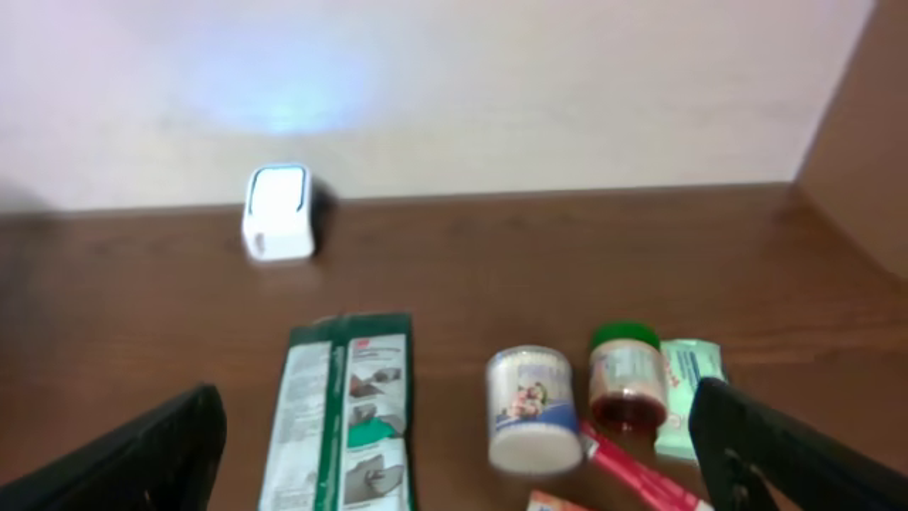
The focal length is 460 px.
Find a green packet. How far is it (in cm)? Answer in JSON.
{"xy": [338, 462], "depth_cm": 39.5}
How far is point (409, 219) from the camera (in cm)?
70.5
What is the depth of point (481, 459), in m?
0.41
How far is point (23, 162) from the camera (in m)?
0.72
